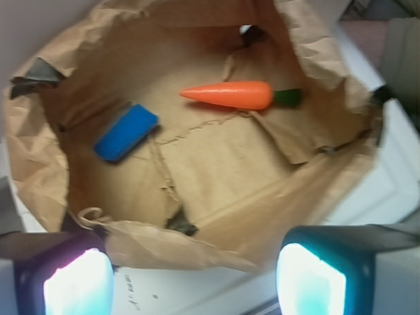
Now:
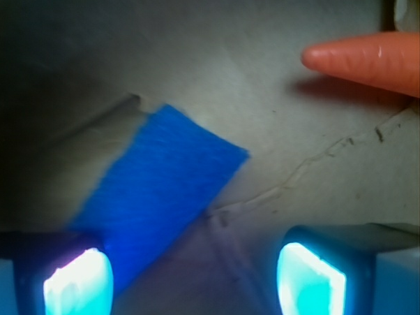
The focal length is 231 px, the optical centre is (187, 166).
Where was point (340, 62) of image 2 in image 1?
[189, 93]
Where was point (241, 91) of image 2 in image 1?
[168, 104]
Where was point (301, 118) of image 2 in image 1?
[189, 114]
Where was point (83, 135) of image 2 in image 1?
[112, 113]
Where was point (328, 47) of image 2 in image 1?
[186, 89]
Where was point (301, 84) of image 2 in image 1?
[190, 102]
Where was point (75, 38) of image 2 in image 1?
[114, 82]
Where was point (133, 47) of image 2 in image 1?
[133, 87]
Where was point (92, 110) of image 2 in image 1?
[117, 105]
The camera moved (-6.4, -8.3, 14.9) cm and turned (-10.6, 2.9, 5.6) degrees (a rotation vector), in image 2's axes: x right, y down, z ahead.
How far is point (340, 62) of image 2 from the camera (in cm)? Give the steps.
Match in image 1: (189, 93)
Lens distortion: too large to triangulate
Estimated depth ≈ 6.5 cm
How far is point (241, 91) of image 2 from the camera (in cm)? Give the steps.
Match in image 1: (168, 104)
Lens distortion: small
Corrected for the turn = (168, 104) rotated by (10.6, -2.9, -5.6) degrees = (146, 58)
Shift in x = 146 − 241 = -95 px
Pixels from centre = 146 − 187 = -41 px
Depth = (focal length × move right − pixels from centre × move ahead) ÷ shift = (231 × (-6.4) − (-41) × 14.9) ÷ (-95) = (-1478.4 − (-610.9)) ÷ (-95) = -867.5 ÷ (-95) = 9.1 cm
